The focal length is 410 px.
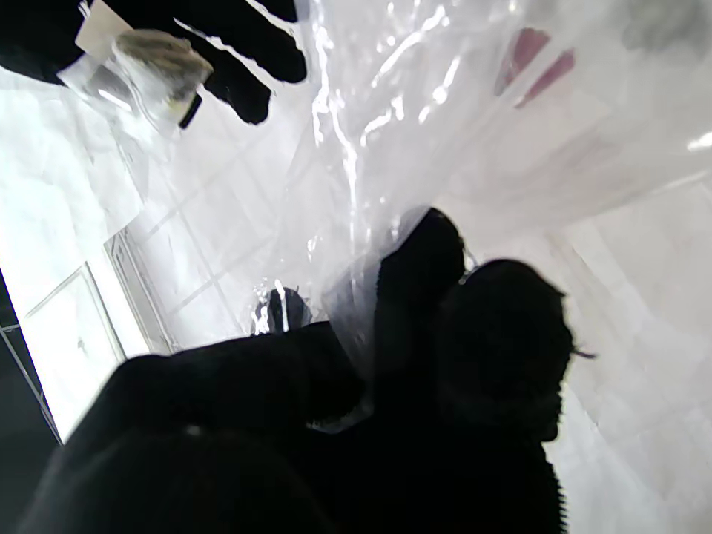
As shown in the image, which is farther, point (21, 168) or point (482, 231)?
point (21, 168)

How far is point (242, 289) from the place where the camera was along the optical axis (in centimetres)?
49.7

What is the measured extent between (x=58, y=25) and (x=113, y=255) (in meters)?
0.480

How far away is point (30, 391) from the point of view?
1.607m

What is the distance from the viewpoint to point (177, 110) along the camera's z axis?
13.3 cm

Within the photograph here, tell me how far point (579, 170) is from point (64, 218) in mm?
699

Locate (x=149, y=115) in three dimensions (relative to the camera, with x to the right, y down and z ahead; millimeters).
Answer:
(-71, -52, 133)

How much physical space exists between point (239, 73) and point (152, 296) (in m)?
0.427

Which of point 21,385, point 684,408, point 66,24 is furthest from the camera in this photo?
point 21,385

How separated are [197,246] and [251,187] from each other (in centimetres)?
10.9

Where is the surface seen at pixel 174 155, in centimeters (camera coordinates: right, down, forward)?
(-24.8, -15.3, 53.3)

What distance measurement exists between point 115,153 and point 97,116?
0.069 m

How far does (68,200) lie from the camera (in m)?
0.583

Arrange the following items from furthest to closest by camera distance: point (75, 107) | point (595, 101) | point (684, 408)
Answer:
1. point (75, 107)
2. point (595, 101)
3. point (684, 408)

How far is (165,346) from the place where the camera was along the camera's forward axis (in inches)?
20.78

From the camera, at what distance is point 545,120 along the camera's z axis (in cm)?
44.3

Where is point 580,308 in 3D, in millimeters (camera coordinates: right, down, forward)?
(209, 40, 405)

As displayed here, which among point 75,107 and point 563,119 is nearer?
point 563,119

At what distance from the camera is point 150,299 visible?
536mm

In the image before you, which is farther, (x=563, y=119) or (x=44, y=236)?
(x=44, y=236)

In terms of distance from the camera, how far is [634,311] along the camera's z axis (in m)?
0.394

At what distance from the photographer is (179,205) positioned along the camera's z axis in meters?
0.529

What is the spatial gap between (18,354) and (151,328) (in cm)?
165.8
